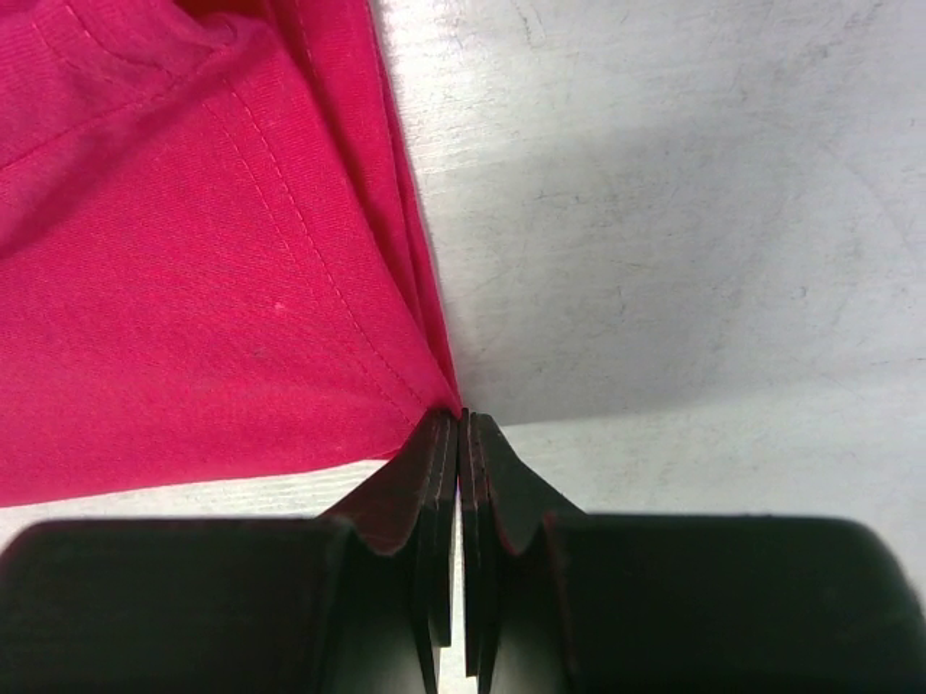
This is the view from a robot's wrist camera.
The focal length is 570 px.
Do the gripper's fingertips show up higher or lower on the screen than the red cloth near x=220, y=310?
The gripper's fingertips are lower in the photo.

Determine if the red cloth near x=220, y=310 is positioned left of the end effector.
Yes.

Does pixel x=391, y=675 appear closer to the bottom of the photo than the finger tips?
Yes.

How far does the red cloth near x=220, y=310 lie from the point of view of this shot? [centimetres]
I'd estimate 14.0 cm.

